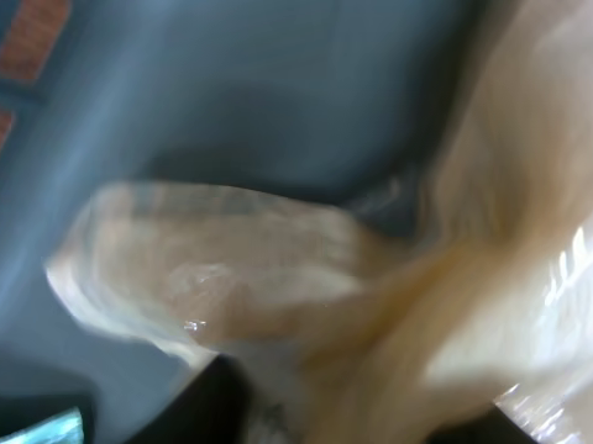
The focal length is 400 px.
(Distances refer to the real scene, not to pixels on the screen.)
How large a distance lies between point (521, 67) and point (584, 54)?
16 millimetres

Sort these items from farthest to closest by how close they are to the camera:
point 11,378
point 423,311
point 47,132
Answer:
point 11,378
point 47,132
point 423,311

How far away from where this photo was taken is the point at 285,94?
4.97 inches

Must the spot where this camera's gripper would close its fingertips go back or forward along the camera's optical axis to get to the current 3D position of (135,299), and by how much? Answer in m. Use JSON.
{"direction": "forward", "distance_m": 0.029}

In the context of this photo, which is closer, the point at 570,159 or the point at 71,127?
the point at 570,159

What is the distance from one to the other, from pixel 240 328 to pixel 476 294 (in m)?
0.06

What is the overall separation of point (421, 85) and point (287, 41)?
0.143 ft

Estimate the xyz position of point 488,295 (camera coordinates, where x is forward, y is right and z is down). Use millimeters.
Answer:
(93, 46, 18)

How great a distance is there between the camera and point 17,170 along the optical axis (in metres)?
0.14

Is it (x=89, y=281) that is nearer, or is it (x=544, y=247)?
(x=544, y=247)

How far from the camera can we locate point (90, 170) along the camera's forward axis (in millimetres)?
142

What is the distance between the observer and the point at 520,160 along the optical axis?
0.335ft

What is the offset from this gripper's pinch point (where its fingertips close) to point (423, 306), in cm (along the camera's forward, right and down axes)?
(-0.5, 2.2, -1.5)

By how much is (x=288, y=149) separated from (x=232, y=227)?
31 mm

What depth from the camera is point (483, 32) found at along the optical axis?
110 mm

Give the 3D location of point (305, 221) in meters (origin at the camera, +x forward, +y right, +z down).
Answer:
(0.113, 0.003, 0.000)

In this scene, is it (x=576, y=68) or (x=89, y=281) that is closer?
(x=576, y=68)

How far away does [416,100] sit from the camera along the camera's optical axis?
4.69 inches

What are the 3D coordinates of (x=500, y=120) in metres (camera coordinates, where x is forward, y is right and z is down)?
(0.105, 0.055, -0.028)

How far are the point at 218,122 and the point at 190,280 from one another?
51 mm

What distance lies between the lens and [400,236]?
0.11 metres

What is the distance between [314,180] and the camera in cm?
12.7

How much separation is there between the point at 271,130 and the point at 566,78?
0.09 meters

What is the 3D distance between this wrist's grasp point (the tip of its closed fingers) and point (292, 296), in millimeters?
20

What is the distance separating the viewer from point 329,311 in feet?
0.33

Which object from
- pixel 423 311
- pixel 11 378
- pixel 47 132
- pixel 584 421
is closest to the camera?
pixel 423 311

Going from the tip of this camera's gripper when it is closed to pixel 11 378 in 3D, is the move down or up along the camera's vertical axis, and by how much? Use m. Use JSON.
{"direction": "down", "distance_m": 0.026}
